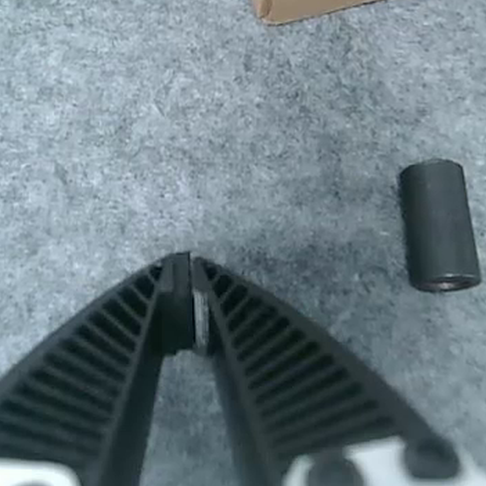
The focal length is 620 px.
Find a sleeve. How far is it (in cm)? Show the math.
Position in the image: (439, 225)
Edges: (427, 161), (446, 291)
Size in pixels = √((446 - 427)² + (291 - 161)²) = 131 px
True size ≈ 3.7 cm
Depth = focal length · true size / size in pixels = 620 · 3.7 / 131 = 17.5 cm
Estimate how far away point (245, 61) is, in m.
0.20
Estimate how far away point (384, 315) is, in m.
0.17
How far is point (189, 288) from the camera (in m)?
0.12
